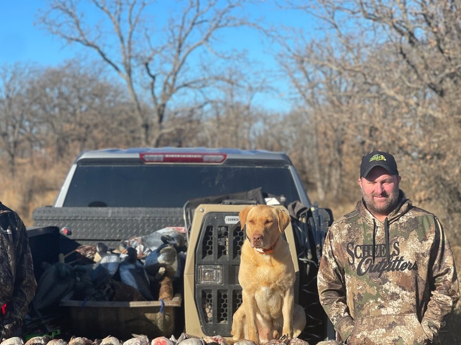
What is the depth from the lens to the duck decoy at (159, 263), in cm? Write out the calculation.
Opposite edges: (161, 245), (161, 277)
True span across the view ~ 19.8 cm
Span in the image = 277 - 245 = 32 px
Focal length ~ 590 px
Distance = focal length * true span / span in the image = 590 * 19.8 / 32 = 365.1 cm
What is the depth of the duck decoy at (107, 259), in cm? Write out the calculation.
Opposite edges: (95, 245), (120, 262)
True span across the view ~ 18.7 cm
Span in the image = sqrt((120 - 95)**2 + (262 - 245)**2) = 30 px
Distance = focal length * true span / span in the image = 590 * 18.7 / 30 = 367.8 cm
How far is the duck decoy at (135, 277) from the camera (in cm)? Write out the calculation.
Opposite edges: (128, 247), (150, 300)
True span across the view ~ 34.7 cm
Span in the image = sqrt((150 - 128)**2 + (300 - 247)**2) = 57 px
Distance = focal length * true span / span in the image = 590 * 34.7 / 57 = 359.2 cm
